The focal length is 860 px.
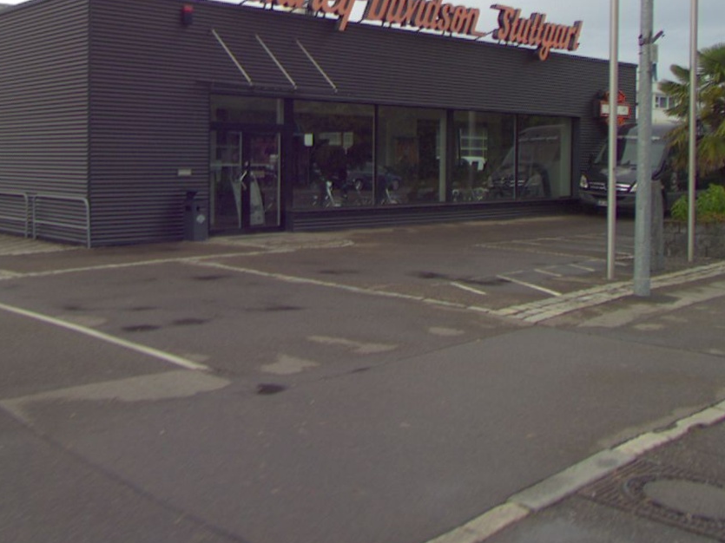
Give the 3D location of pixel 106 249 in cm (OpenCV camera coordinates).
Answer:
(-414, -30, 1362)

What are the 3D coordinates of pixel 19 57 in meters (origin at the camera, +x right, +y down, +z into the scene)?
(-6.53, -3.92, 15.43)

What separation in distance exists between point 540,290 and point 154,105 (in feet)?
24.6

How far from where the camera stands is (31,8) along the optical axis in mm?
14946

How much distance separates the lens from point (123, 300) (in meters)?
8.82

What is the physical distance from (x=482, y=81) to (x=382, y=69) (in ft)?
12.4

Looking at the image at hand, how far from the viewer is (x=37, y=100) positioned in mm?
14881

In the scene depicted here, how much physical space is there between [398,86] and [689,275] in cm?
851

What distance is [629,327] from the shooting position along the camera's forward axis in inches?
345

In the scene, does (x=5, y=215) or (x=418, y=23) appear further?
(x=418, y=23)

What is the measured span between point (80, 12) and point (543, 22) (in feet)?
44.7

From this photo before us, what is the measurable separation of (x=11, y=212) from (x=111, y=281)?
681cm

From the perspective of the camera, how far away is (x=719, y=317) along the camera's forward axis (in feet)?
31.2

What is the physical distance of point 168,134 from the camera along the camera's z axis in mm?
14959

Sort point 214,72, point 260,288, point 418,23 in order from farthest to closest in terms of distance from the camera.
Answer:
point 418,23, point 214,72, point 260,288

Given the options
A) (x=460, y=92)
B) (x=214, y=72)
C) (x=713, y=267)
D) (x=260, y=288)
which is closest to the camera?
(x=260, y=288)

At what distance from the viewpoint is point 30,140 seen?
15114mm

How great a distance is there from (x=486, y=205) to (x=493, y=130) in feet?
19.0

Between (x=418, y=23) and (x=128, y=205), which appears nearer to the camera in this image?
(x=128, y=205)

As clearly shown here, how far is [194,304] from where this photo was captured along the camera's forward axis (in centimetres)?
881

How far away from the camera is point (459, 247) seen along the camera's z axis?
15473 millimetres

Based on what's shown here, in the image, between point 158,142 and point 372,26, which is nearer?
point 158,142

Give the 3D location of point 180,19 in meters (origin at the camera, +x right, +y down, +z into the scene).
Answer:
(-3.22, -4.35, 14.90)
